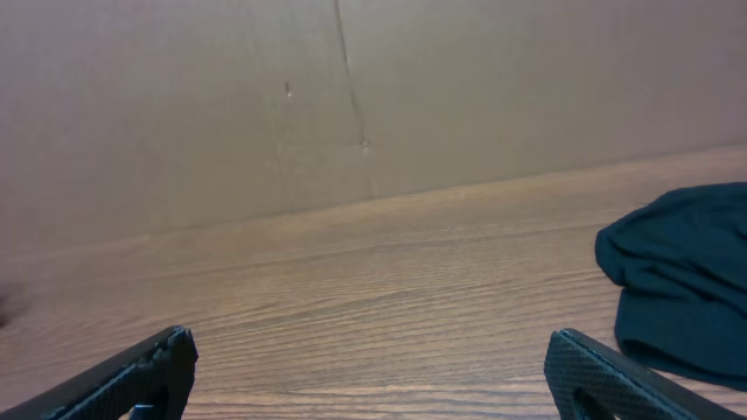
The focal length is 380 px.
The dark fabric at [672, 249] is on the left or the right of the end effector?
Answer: Right.
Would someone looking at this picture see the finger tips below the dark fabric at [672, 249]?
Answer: Yes.
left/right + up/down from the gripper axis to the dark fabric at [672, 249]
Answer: Right 0.290 m and down 0.114 m.
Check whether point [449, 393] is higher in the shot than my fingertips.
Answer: No.
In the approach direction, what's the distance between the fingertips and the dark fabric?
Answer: 0.243 m.
